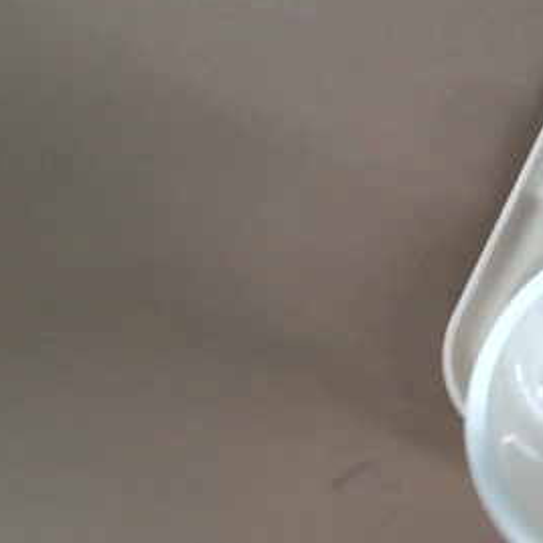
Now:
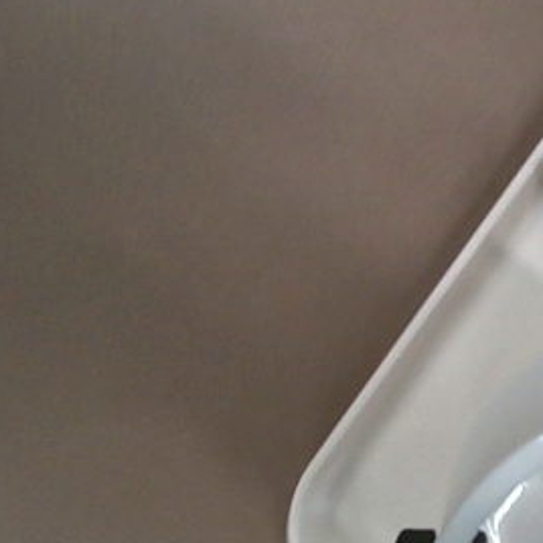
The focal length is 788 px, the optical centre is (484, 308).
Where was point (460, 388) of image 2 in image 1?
out of view
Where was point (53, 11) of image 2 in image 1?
[199, 3]
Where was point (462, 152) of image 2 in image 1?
[530, 52]
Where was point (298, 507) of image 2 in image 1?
[451, 350]
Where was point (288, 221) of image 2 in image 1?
[404, 132]
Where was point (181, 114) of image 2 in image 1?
[308, 64]
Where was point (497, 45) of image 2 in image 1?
out of view
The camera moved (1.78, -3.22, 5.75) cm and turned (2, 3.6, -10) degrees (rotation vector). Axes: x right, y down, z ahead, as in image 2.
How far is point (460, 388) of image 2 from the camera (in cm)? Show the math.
Match in image 1: out of view, so can't triangulate
Depth ≈ 20.8 cm
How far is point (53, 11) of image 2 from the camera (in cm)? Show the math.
Match in image 1: (199, 3)
Lens distortion: small
Without the rotation = (199, 3) rotated by (-2, -3.6, 10) degrees = (202, -22)
Parallax in x = 202 - 53 = 149 px
Pixels from centre = 202 - 484 = -282 px
Depth = (focal length × move right - pixels from centre × move ahead) / parallax = (788 × 1.78 - (-282) × 5.75) / 149 = (1402.64 - (-1621.5)) / 149 = 3024.14 / 149 = 20.3 cm
